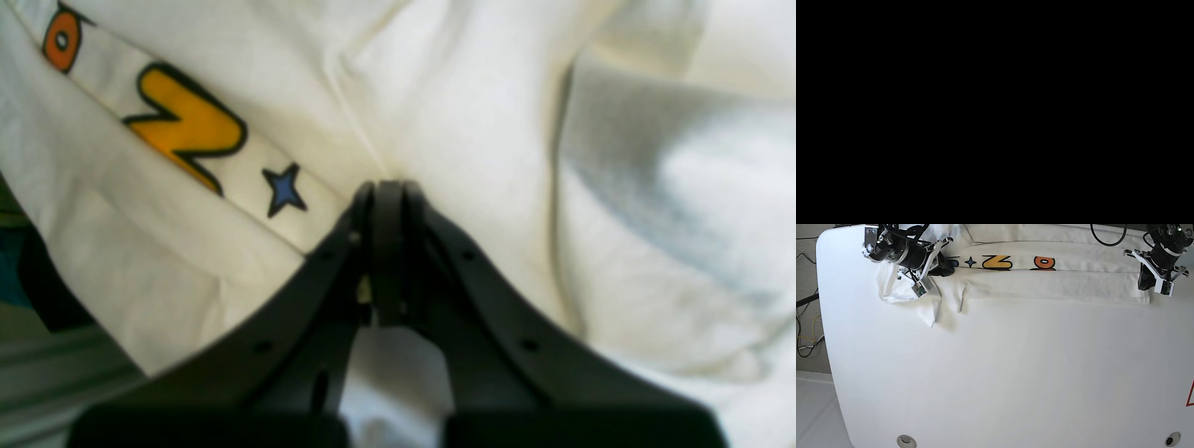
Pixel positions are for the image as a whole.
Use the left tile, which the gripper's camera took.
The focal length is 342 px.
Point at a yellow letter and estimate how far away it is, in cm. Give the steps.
Pixel: (188, 133)
Edges: (165, 154), (209, 95)
Span in pixels = √((209 − 165)² + (154 − 95)²) = 74 px
Physical span ≈ 3.5 cm
Distance = focal length × physical span / span in pixels = 342 × 3.5 / 74 = 16.2 cm
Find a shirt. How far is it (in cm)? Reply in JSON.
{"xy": [466, 125], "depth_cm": 12.7}
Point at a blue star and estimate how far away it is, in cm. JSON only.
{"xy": [282, 187], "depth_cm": 14.5}
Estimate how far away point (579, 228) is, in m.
0.12
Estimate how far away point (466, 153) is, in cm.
12.8
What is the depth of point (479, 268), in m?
0.08
